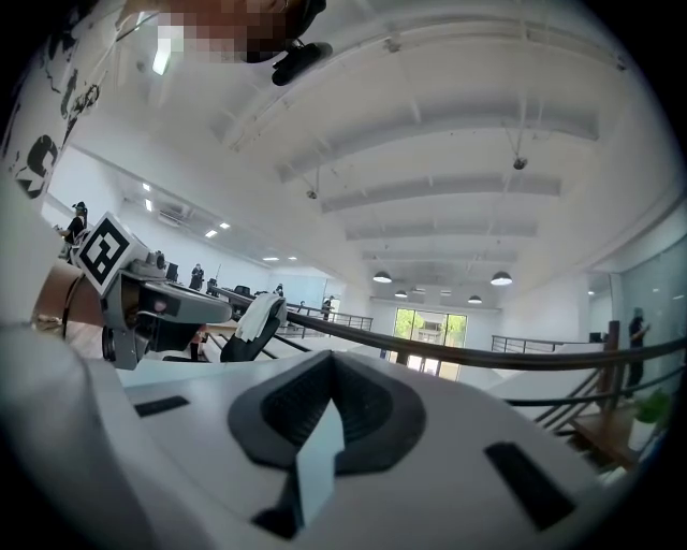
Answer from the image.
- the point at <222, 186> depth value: 2.4 meters.
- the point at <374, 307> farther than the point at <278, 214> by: 2.9 meters.
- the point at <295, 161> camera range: 2.9 meters.
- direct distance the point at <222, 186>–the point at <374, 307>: 6.2 meters.
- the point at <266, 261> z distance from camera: 6.3 meters.
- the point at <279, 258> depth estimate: 5.9 meters.
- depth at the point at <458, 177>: 2.5 meters.
